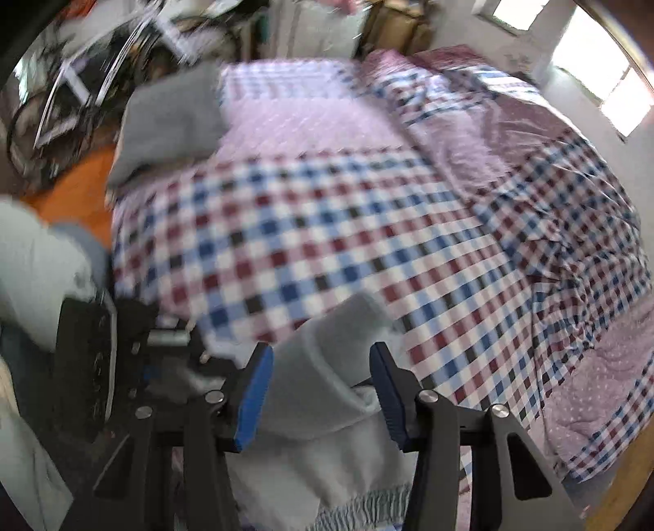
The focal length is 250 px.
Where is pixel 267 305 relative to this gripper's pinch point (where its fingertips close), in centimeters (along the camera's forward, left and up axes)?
(19.4, 7.4, 0.8)

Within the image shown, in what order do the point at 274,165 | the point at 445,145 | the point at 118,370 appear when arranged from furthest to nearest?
the point at 445,145
the point at 274,165
the point at 118,370

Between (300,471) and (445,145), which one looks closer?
(300,471)

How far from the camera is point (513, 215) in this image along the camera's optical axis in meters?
0.457

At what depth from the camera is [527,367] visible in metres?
0.387

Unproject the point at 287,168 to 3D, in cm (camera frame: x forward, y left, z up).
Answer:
(41.1, 6.3, 20.5)

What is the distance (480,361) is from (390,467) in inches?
9.72

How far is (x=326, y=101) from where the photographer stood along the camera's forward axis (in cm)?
53.9

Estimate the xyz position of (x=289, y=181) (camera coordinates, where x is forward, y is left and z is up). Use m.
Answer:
(0.400, 0.057, 0.174)

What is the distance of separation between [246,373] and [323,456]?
0.685 feet

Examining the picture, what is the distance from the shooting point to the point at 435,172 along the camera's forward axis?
1.667ft

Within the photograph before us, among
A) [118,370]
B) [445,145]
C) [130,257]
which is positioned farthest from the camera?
[445,145]

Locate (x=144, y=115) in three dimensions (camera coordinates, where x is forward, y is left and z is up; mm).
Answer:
(339, 374, 354)

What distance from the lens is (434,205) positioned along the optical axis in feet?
1.532

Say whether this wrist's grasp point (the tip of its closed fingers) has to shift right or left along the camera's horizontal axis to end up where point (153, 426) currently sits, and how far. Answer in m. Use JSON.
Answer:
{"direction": "left", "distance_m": 0.053}

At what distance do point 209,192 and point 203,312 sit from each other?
0.640 ft

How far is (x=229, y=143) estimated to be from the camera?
1.288 ft

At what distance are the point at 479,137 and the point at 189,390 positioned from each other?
80.7 centimetres

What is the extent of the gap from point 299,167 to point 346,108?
297 millimetres

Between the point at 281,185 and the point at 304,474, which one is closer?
the point at 304,474

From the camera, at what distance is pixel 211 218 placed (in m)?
0.345

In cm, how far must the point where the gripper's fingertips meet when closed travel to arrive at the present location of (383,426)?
18.7

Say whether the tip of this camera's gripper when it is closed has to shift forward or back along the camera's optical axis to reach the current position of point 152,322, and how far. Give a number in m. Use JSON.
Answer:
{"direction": "forward", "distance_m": 0.042}

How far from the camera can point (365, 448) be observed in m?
0.237

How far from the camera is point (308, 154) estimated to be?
1.443ft

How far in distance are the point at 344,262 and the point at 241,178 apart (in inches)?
8.63

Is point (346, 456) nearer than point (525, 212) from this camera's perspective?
Yes
